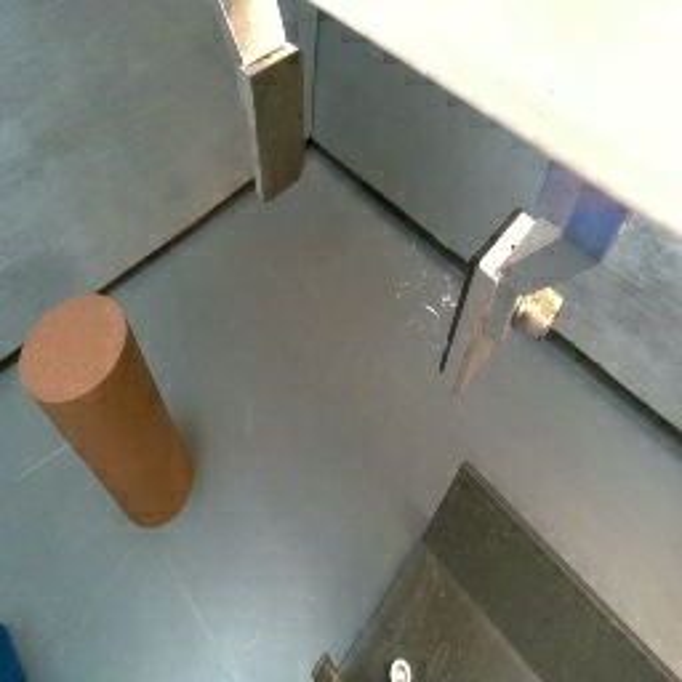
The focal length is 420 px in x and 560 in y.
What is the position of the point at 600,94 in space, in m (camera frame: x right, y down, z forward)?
(0.040, -0.028, 0.061)

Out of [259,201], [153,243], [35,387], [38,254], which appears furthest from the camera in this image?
[259,201]

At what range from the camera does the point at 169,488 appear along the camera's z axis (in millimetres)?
216

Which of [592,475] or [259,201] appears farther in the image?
[259,201]

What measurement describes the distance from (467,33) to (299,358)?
0.223 m

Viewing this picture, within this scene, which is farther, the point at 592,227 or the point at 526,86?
the point at 592,227

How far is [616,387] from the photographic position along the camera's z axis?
27.4cm

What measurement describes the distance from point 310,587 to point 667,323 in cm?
22.3

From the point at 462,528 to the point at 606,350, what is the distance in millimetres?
138

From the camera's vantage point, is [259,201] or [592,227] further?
[259,201]

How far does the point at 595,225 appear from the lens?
86 millimetres

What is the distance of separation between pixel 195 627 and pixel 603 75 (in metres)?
0.227

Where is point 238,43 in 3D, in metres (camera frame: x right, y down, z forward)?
(-0.027, -0.065, 0.120)

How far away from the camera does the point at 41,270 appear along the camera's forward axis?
0.283 m

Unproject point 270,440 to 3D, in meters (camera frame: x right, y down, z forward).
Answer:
(-0.038, 0.044, 0.255)

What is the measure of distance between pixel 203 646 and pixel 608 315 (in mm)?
267

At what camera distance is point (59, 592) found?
8.41 inches

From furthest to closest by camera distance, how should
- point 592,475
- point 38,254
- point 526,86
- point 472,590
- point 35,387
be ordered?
point 38,254 → point 592,475 → point 472,590 → point 35,387 → point 526,86

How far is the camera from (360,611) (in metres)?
0.210

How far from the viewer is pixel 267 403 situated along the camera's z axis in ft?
0.875

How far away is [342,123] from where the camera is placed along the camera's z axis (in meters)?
0.363

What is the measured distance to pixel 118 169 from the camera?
0.303m

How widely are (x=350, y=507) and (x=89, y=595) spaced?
140 millimetres
